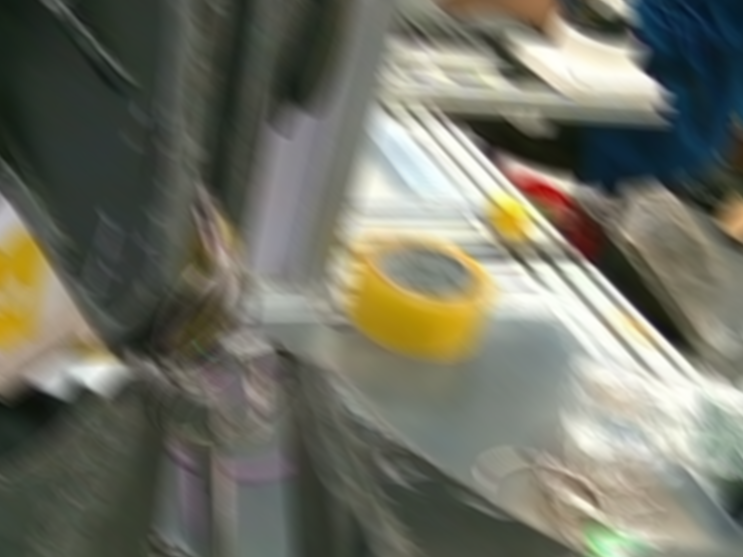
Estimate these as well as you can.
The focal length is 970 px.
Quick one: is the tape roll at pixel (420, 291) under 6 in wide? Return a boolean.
true

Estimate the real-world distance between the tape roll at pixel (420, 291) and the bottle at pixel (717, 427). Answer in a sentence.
distance from the tape roll at pixel (420, 291) to the bottle at pixel (717, 427) is roughly 9.0 in

